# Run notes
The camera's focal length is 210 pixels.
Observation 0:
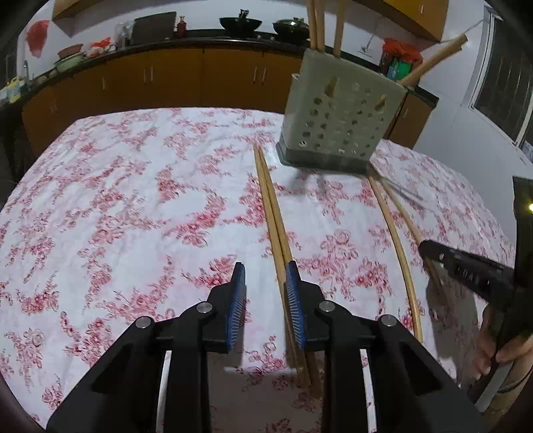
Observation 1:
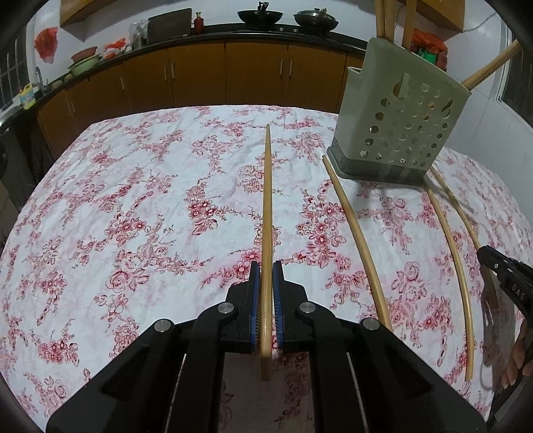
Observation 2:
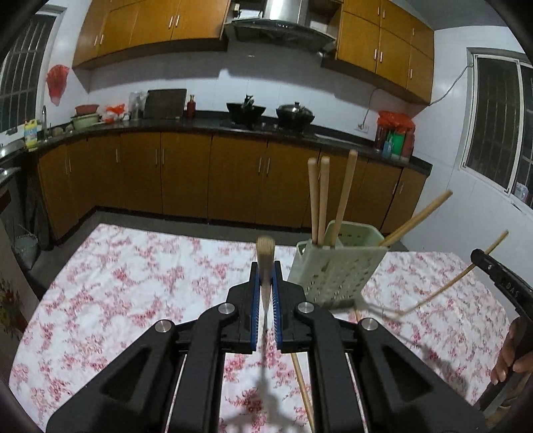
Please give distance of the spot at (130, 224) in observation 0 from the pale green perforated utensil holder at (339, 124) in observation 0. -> It's about 246 millimeters.
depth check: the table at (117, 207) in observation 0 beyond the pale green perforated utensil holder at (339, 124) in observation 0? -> No
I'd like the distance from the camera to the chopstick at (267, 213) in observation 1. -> It's about 159 millimeters away.
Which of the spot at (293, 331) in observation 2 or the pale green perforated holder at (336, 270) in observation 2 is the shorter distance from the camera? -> That would be the spot at (293, 331) in observation 2.
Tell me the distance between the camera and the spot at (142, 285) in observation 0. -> I'd say 125 millimeters.
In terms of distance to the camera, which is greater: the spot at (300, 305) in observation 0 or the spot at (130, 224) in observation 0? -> The spot at (130, 224) in observation 0.
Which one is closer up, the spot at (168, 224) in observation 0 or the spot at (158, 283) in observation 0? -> I'd say the spot at (158, 283) in observation 0.
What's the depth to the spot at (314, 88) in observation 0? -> 178 millimeters or so.
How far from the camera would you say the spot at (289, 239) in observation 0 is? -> 177 millimeters, roughly.
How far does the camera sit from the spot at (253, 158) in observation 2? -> 1394 millimeters, roughly.
